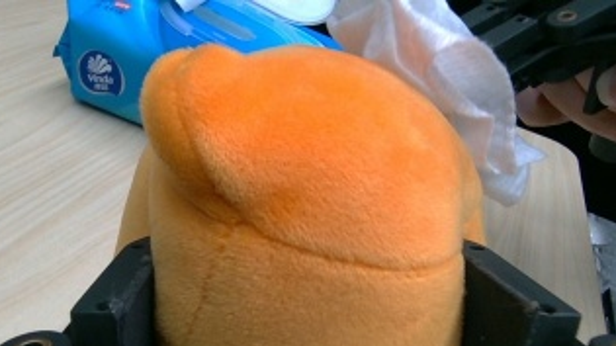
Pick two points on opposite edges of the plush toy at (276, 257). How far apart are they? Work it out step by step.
Actual span ≈ 5.3 cm
Endpoints: (153, 257), (460, 257)
Span in the image = 460 − 153 = 307 px
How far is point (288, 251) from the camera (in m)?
0.062
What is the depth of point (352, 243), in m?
0.061
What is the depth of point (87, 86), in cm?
27.9
